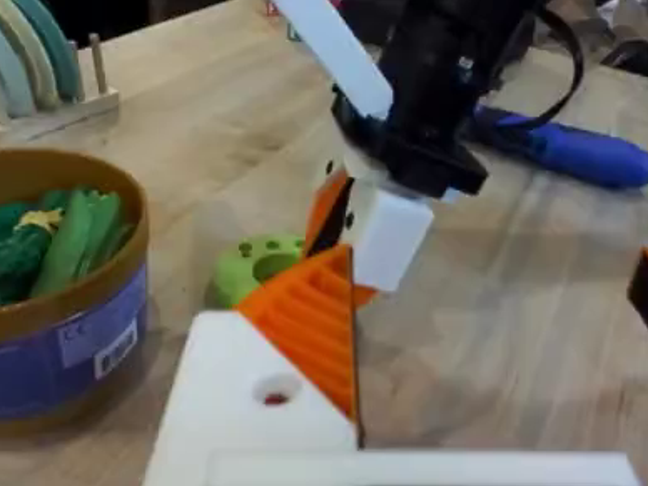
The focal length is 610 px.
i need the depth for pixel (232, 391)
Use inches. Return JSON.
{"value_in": 4.3}

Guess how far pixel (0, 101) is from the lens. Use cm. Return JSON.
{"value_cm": 53.9}

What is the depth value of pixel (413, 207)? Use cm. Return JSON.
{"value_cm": 30.2}

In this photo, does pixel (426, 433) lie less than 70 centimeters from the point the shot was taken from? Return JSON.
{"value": true}

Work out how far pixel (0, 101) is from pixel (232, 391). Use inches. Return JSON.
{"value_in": 20.7}

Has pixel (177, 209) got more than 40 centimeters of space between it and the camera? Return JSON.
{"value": true}

